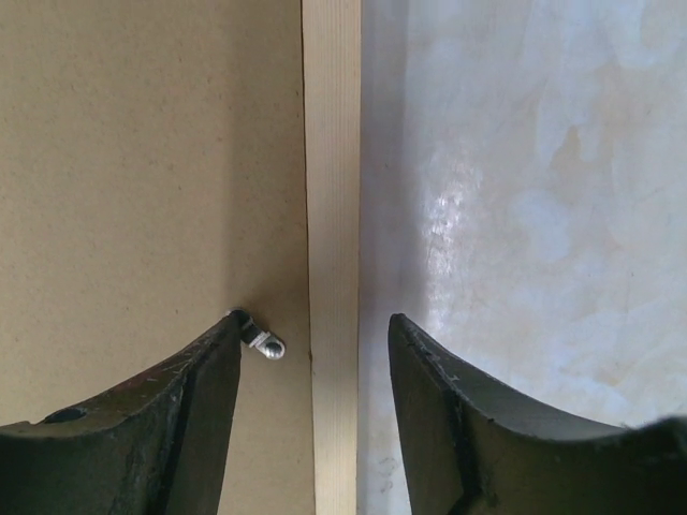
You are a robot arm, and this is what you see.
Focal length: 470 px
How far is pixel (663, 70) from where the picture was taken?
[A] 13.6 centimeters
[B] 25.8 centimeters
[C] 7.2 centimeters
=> A
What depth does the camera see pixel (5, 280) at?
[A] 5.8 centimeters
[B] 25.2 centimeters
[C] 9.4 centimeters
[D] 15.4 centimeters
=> D
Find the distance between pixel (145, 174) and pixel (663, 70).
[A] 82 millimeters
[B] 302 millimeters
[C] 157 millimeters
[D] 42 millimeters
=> C
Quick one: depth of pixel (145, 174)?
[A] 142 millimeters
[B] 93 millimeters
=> A
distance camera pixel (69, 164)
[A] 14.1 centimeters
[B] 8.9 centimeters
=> A
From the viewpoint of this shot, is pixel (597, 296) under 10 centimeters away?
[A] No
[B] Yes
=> A
